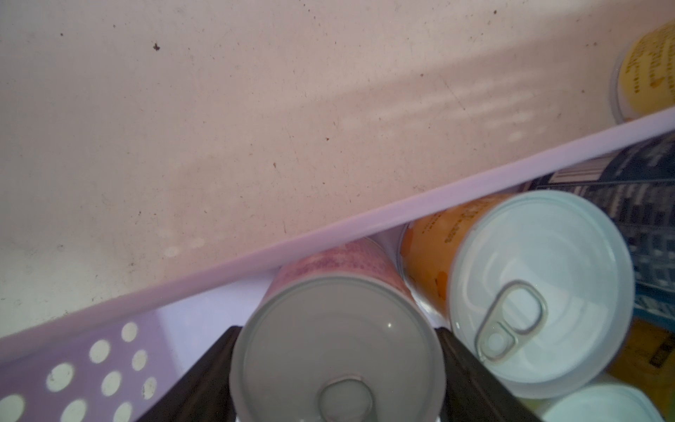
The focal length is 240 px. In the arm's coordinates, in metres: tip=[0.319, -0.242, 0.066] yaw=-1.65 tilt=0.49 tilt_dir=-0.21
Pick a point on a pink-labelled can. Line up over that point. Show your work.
Pink-labelled can: at (338, 355)
Spot straight below the gripper: (339, 340)
Gap right in the image ~ -0.002 m
Gap up in the image ~ 0.011 m (as if seen from straight overhead; perspective puts the point's pixel below the landing spot)
Image right, in the arm's axes = (cos(yaw), sin(yaw)) = (cos(-1.65), sin(-1.65)) = (-0.079, -0.997)
Image up, in the arm's axes = (-sin(yaw), cos(yaw)) = (0.997, -0.079)
Move = gap right * image right + gap up * image up = -0.002 * (-0.079, -0.997) + 0.011 * (0.997, -0.079) = (0.011, 0.001) m
Target = tip + move = (0.319, -0.242) + (0.011, 0.001) = (0.330, -0.241) m
Length of the move = sqrt(0.011**2 + 0.001**2) = 0.011 m
Lined up to begin with (within 0.02 m)? 0.011 < 0.02, so yes
